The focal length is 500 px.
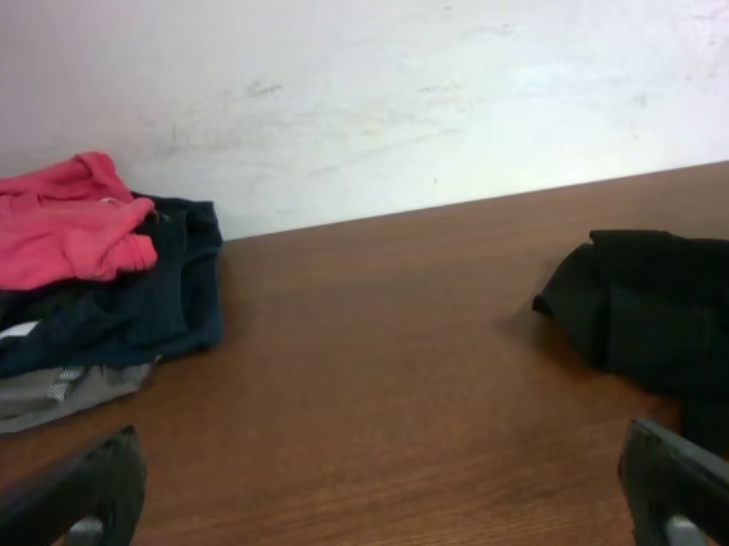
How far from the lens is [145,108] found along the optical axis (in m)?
0.549

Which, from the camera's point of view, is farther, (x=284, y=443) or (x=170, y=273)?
(x=170, y=273)

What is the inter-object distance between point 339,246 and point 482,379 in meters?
0.269

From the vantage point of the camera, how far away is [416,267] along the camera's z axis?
1.650 ft

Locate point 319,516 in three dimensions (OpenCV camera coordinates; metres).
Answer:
(-0.025, 0.136, 0.276)

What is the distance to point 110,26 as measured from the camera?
50.9 cm

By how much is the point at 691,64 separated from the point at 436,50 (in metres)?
0.319

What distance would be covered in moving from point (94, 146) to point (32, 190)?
0.092 meters

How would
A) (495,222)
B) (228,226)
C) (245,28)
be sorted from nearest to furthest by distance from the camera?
(245,28) → (495,222) → (228,226)

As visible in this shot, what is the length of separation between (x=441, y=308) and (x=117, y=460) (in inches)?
14.33

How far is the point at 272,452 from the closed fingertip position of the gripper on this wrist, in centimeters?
24.9

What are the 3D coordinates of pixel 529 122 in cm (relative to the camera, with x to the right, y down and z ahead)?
(20.2, -18.5, 59.4)

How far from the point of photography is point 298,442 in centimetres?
32.6

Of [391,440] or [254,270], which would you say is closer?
[391,440]

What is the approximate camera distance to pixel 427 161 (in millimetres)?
606

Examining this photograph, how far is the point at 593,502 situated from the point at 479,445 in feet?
0.230

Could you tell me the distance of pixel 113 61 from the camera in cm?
52.5

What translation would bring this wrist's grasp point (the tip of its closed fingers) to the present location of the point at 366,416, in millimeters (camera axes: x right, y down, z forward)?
(-1, 64, 242)

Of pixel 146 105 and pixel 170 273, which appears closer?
pixel 170 273

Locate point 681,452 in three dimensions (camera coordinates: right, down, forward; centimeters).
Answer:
(5.0, 2.8, 7.5)

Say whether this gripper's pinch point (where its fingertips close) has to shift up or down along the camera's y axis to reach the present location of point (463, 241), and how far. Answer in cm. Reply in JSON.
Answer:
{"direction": "up", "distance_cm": 6.8}

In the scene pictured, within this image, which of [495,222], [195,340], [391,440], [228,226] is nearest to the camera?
[391,440]

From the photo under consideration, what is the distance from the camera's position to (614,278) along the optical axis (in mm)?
381

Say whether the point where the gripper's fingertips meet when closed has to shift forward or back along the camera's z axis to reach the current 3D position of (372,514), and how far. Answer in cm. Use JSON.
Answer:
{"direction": "forward", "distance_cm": 17.6}

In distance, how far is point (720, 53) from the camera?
1.885ft

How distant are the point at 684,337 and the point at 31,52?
2.136 feet

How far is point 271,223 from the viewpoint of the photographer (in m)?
0.629
